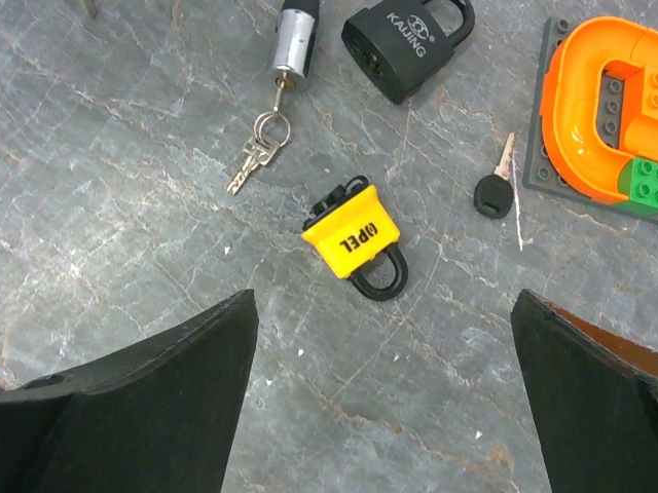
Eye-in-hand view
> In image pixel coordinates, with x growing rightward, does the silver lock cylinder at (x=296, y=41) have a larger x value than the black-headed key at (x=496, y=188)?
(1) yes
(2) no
(2) no
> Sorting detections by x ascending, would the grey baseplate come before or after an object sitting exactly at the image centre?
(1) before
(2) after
(2) after
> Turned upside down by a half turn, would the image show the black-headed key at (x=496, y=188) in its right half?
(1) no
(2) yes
(1) no
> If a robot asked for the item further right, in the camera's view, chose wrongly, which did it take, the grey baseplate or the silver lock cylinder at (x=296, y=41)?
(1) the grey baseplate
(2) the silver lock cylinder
(2) the silver lock cylinder
